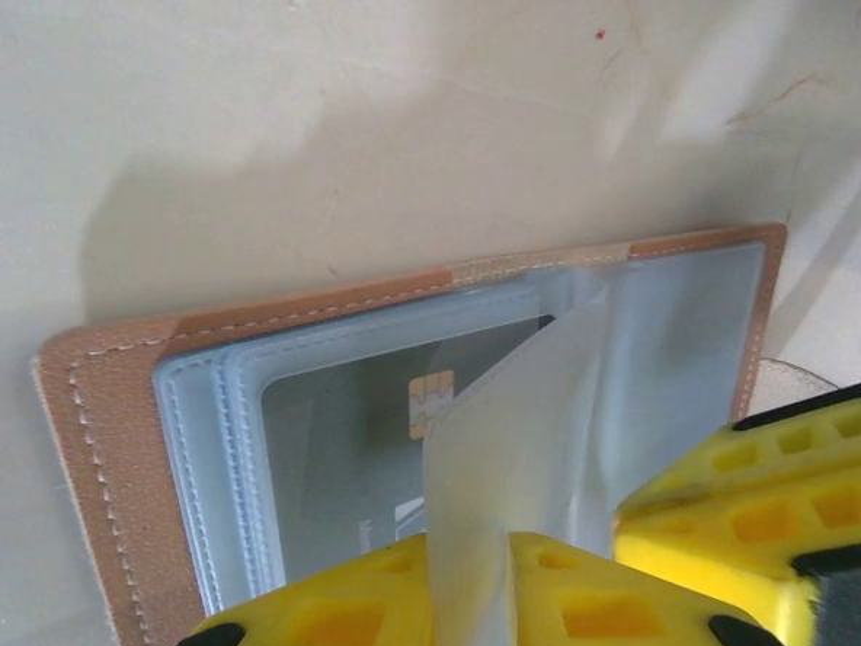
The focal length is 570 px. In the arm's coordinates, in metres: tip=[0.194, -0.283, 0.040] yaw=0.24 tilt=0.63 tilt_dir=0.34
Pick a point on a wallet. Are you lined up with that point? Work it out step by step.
Wallet: at (240, 443)
Spot straight below the gripper: (426, 513)
Gap right in the image ≈ -0.029 m
Gap up in the image ≈ 0.025 m
Image right, in the arm's axes = (cos(yaw), sin(yaw)) = (cos(0.24), sin(0.24)) = (0.971, 0.238)
Image up, in the arm's axes = (-sin(yaw), cos(yaw)) = (-0.238, 0.971)
Move = gap right * image right + gap up * image up = -0.029 * (0.971, 0.238) + 0.025 * (-0.238, 0.971) = (-0.034, 0.017) m
Goal = tip + move = (0.194, -0.283) + (-0.034, 0.017) = (0.160, -0.266) m
Distance to move = sqrt((-0.034)^2 + 0.017^2) = 0.038 m
Lined up (within 0.02 m)? 0.038 >= 0.02, so no
